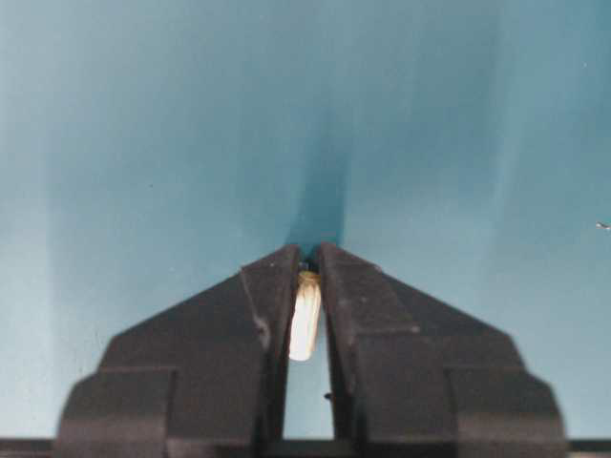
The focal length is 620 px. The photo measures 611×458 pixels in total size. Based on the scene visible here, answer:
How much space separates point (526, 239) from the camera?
15.9cm

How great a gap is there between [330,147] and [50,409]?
10.1 centimetres

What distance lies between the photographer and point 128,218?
0.15 meters

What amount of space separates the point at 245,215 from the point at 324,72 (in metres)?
0.04

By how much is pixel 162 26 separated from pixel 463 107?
0.07 metres

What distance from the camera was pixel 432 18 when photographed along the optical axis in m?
0.14

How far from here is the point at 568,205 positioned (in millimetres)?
157

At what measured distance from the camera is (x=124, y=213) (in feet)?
0.49

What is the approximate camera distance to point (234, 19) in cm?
14.0

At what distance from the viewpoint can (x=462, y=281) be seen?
0.528 feet

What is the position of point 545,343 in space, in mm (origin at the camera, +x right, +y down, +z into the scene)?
(66, 28, 167)

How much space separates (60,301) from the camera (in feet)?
0.51

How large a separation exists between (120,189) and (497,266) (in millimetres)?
97

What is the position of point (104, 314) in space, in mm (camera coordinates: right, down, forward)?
(-50, 20, 158)

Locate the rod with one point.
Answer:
(305, 317)
